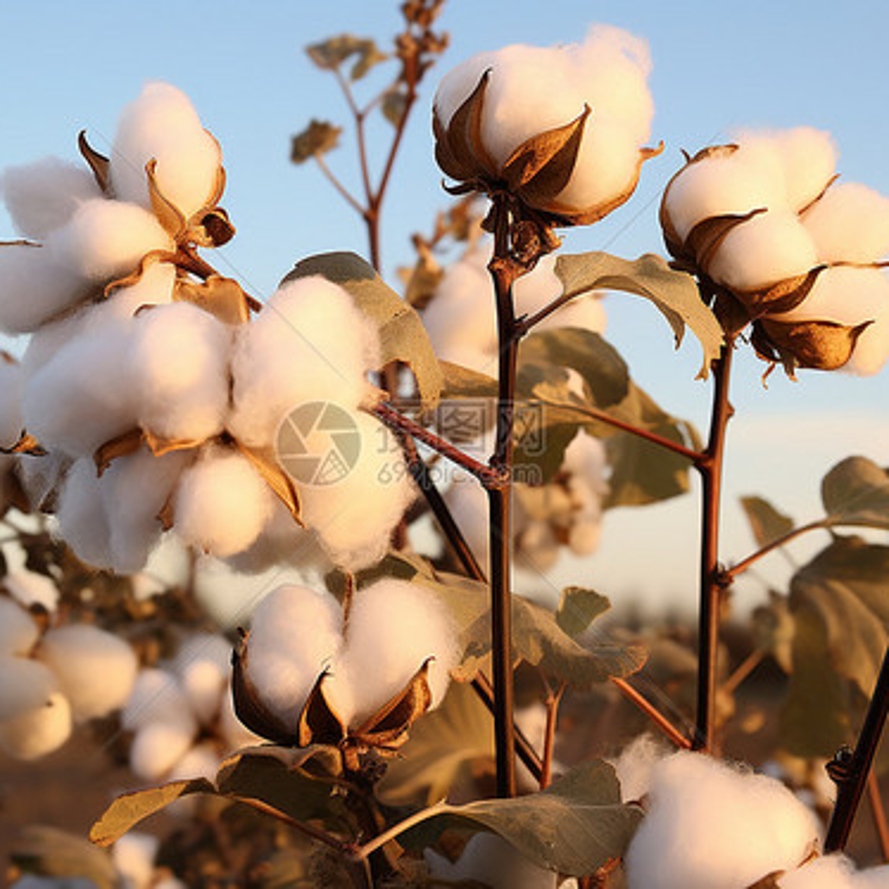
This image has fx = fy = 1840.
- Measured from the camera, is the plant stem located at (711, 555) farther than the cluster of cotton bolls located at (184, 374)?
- yes
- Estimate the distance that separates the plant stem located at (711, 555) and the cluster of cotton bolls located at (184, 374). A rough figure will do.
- 235 mm
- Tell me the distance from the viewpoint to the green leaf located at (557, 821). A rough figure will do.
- 543 mm
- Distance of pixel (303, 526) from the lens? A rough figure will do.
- 574 mm
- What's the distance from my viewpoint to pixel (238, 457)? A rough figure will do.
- 567 mm
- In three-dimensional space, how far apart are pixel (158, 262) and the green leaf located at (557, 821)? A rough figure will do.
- 218 mm
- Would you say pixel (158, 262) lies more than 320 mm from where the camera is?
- yes
